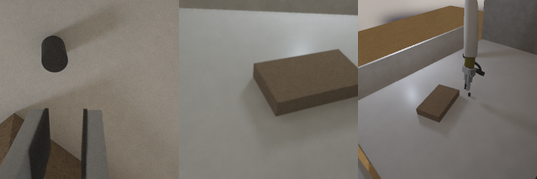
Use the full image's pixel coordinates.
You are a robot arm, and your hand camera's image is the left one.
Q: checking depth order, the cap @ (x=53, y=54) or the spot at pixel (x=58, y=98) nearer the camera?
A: cap @ (x=53, y=54)
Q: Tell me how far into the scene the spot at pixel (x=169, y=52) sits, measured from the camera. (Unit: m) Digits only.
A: 0.168
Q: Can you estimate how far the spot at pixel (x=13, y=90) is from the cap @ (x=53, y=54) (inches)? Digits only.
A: 2.0
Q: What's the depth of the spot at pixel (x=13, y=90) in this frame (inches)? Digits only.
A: 6.4
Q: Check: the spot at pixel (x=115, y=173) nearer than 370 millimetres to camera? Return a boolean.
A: true
